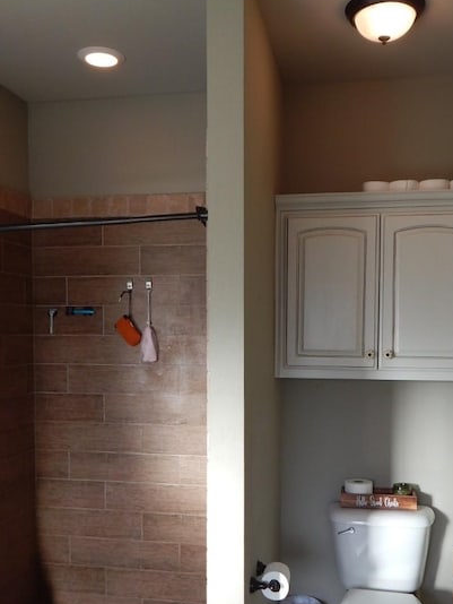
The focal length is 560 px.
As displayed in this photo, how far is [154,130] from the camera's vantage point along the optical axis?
2.82 meters

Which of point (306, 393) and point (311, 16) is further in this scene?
point (306, 393)

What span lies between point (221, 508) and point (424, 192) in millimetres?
1478

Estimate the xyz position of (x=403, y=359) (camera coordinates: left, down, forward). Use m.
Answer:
(-0.74, 0.24, 2.29)

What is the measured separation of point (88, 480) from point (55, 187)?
1467mm

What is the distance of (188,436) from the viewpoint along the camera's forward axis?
8.69 feet

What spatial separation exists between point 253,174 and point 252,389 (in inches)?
28.5

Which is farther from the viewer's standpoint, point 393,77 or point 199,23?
point 393,77

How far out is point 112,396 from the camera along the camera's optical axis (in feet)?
9.01

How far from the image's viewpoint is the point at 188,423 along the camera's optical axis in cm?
265

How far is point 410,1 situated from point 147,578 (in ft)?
8.67

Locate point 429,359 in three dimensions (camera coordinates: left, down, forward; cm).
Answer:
(-84, 24, 227)

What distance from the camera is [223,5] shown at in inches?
71.5

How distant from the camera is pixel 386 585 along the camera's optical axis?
2.28 metres

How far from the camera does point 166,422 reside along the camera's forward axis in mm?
2677

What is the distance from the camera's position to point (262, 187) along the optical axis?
213 centimetres

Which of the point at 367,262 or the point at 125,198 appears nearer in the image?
the point at 367,262

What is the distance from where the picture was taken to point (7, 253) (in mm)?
2679

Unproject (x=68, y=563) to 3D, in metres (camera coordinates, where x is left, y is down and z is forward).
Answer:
(0.79, 1.31, 2.73)

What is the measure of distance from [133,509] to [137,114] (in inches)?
75.4

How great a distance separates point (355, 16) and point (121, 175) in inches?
51.3
